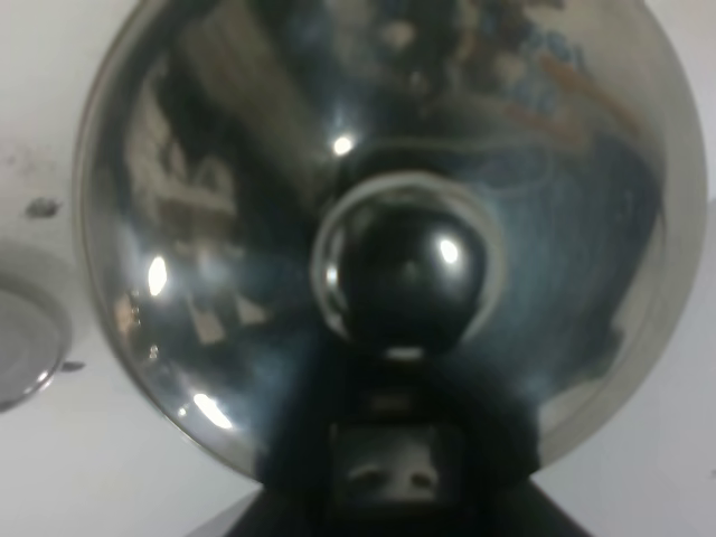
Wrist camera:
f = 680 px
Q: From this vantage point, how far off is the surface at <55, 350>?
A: Maybe 30.0 cm.
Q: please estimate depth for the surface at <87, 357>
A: The camera is 31.2 cm from the surface at <87, 357>.
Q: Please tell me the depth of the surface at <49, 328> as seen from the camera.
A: It's about 28.5 cm away.
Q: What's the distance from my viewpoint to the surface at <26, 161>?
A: That's 21.2 cm.
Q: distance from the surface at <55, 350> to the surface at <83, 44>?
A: They're about 15.8 cm apart.
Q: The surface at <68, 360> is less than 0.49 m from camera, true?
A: Yes
